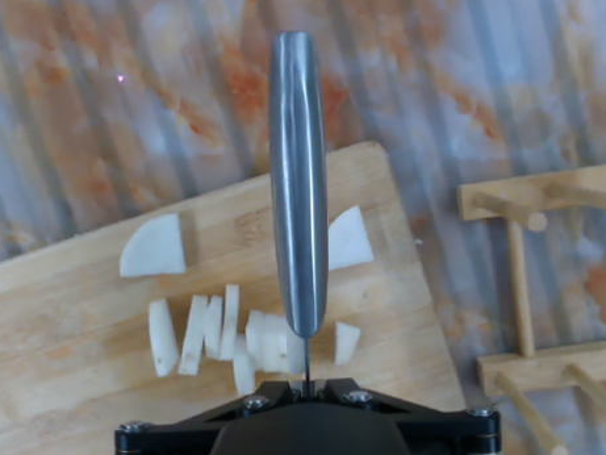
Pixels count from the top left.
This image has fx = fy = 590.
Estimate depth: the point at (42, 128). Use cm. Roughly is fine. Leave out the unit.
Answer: 38
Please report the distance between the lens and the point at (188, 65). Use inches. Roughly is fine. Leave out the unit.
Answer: 15
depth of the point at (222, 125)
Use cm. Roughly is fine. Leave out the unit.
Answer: 38
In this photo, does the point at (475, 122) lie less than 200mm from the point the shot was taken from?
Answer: no
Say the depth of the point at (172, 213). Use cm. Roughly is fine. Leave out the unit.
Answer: 37
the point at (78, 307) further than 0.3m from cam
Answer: yes
